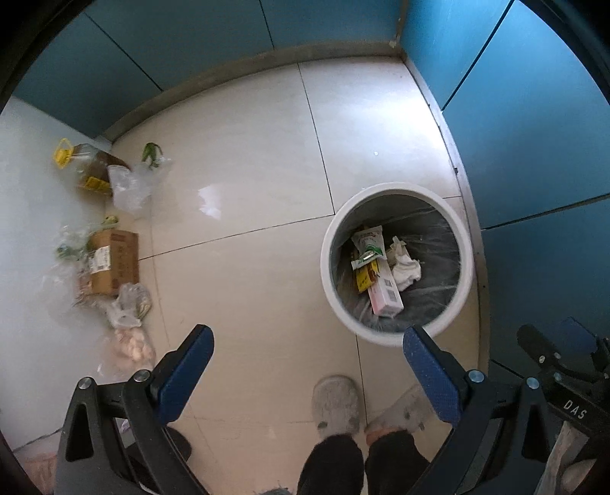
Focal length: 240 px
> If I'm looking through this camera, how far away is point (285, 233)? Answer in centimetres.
59.4
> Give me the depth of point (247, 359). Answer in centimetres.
59.1
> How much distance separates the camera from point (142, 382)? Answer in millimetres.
61
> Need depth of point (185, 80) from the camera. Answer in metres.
0.537
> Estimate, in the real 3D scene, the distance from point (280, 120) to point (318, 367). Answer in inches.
28.6
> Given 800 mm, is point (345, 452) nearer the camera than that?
yep
